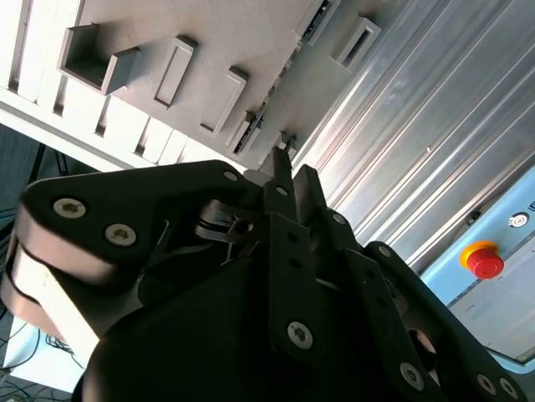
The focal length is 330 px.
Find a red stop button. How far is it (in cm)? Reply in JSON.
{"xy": [486, 261], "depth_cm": 31.1}
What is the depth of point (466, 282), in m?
0.35
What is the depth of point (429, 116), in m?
0.29
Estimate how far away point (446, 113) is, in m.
0.29
